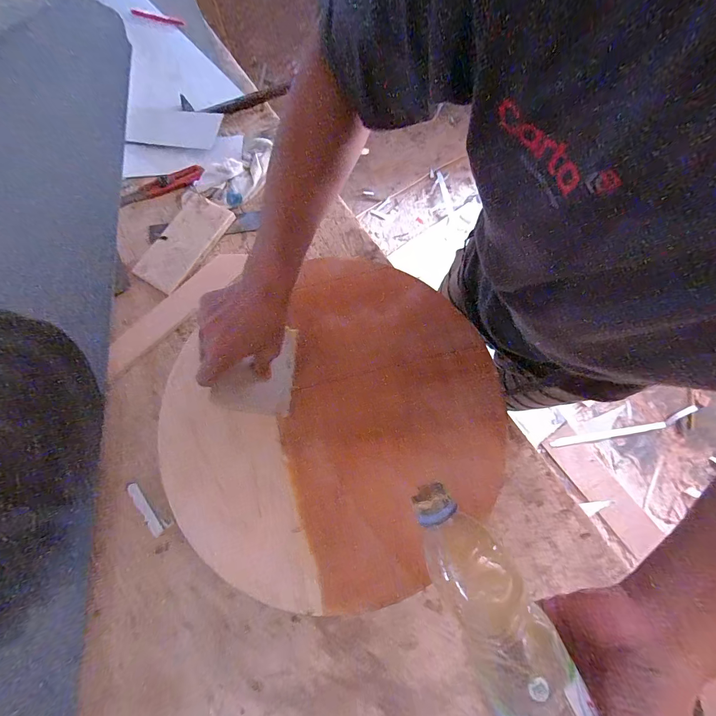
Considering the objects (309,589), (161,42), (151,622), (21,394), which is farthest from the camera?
(161,42)

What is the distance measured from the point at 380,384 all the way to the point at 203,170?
52.9cm

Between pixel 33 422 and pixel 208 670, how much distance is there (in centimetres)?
44.4

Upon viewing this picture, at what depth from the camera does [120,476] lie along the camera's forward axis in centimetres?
51.1

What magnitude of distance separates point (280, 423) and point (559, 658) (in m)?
0.36

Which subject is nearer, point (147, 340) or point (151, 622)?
point (151, 622)

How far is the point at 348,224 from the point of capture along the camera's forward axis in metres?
0.61

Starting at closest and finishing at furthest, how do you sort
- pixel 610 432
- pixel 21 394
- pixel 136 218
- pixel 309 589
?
pixel 309 589, pixel 21 394, pixel 136 218, pixel 610 432

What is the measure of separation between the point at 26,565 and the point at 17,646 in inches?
3.69

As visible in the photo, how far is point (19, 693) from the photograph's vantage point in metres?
0.41

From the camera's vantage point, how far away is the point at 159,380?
21.41 inches

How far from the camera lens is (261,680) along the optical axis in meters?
0.44

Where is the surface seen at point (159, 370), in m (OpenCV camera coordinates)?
(-0.332, 0.021, 0.544)

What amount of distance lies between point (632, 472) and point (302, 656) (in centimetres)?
128.7

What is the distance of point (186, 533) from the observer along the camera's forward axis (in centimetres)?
43.3

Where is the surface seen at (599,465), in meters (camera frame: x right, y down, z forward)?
(0.885, 0.394, 1.192)

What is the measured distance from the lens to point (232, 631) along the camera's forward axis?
0.45m

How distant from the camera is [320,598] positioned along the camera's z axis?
0.41 metres

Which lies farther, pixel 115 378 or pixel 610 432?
pixel 610 432

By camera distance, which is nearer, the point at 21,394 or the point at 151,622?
the point at 151,622

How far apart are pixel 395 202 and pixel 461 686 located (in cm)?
159.6

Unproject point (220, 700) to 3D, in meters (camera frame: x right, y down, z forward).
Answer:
(-0.181, 0.450, 0.427)

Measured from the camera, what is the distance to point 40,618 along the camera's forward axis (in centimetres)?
43.8
